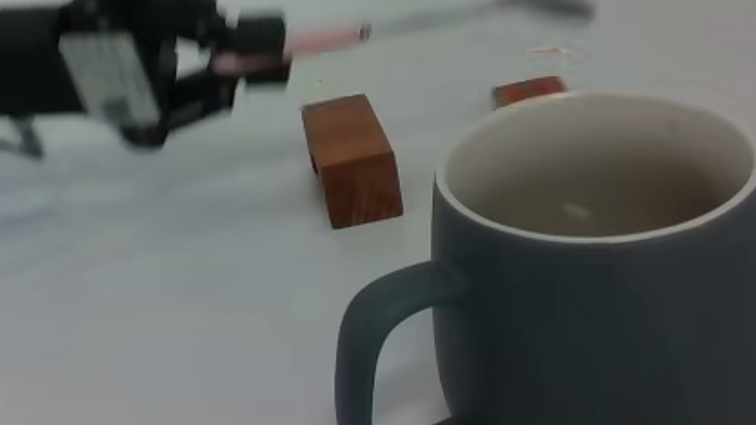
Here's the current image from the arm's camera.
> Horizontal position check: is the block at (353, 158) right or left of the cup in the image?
left
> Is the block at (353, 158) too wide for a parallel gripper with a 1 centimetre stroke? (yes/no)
yes
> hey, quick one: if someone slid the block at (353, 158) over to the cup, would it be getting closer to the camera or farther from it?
closer
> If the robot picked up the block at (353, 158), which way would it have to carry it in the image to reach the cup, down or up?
down
